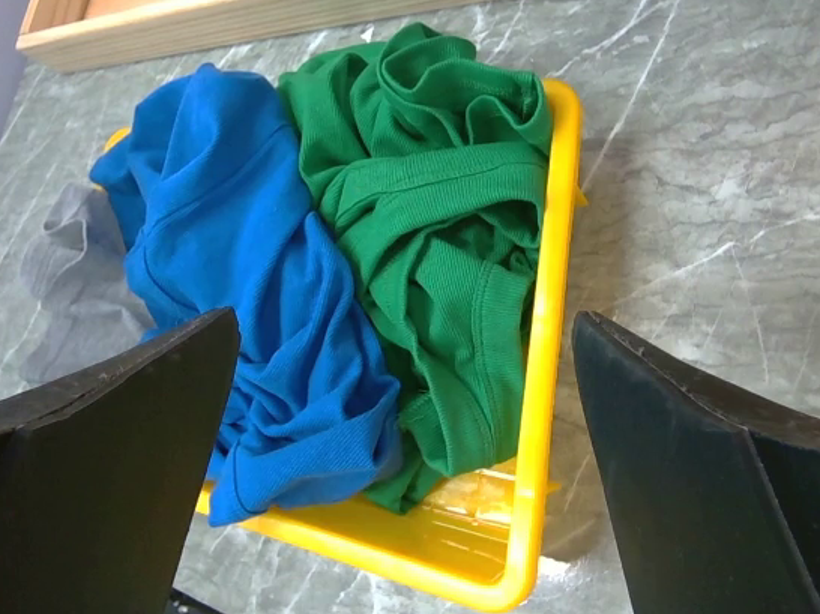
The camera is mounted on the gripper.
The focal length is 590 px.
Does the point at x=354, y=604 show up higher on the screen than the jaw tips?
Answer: No
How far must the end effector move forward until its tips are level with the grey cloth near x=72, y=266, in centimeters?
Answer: 17.8 cm
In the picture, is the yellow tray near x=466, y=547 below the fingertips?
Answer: Yes
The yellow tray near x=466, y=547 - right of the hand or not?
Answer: Yes
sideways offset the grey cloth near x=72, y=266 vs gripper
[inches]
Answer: Left 9.7 in
